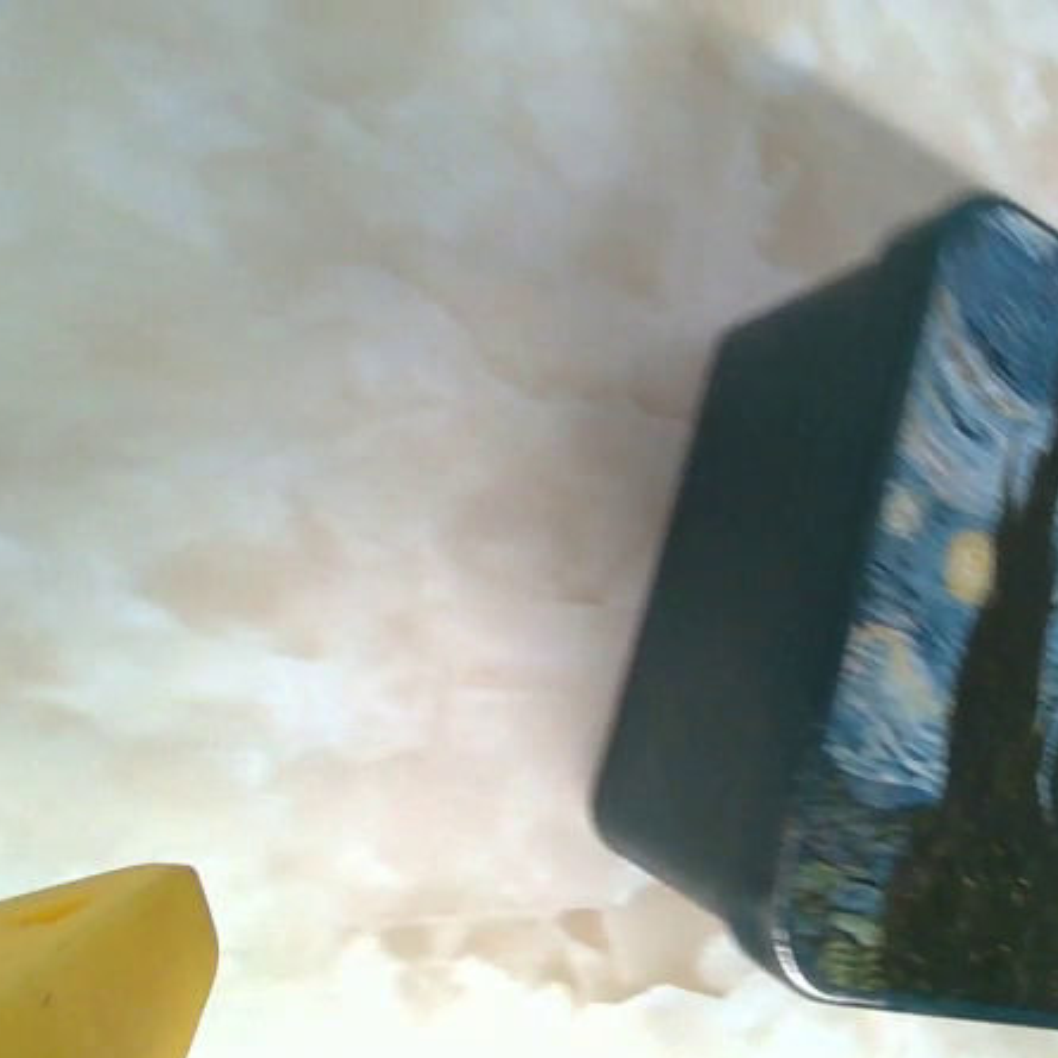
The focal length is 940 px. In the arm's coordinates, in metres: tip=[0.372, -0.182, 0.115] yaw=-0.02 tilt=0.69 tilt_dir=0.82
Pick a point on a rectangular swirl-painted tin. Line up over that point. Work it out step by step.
Rectangular swirl-painted tin: pixel (1042, 616)
Spot straight below the gripper: (422, 770)
Error right in the image ≈ 0.081 m
Error up in the image ≈ 0.031 m
Image right, in the arm's axes = (cos(yaw), sin(yaw)) = (cos(-0.02), sin(-0.02)) = (1.000, -0.020)
Image up, in the arm's axes = (-sin(yaw), cos(yaw)) = (0.020, 1.000)
Move = error right × image right + error up × image up = 0.081 × (1.000, -0.020) + 0.031 × (0.020, 1.000) = (0.082, 0.029) m
New position = tip + move = (0.372, -0.182) + (0.082, 0.029) = (0.454, -0.153) m
Distance to move = √(0.082² + 0.029²) = 0.087 m
Lined up before moving (within 0.02 m)? 0.087 ≥ 0.02, so no
